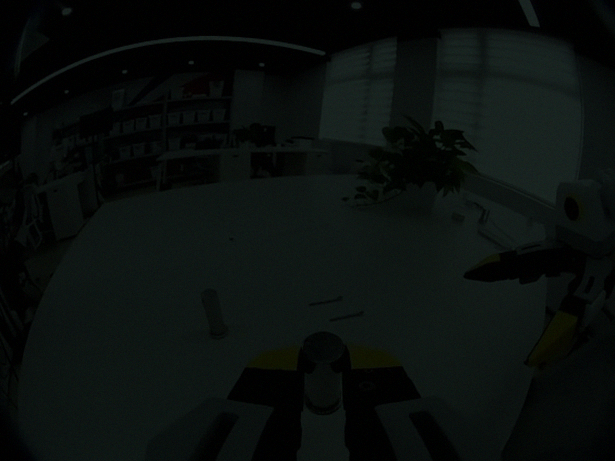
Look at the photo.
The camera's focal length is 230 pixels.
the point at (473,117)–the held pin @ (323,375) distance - 273 cm.
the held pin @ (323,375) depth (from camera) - 10 cm.
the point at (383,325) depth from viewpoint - 29 cm.
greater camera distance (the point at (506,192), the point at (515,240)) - The point at (506,192).
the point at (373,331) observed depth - 28 cm.
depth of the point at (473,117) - 176 cm.
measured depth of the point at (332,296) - 34 cm.
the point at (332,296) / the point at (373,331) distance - 9 cm.
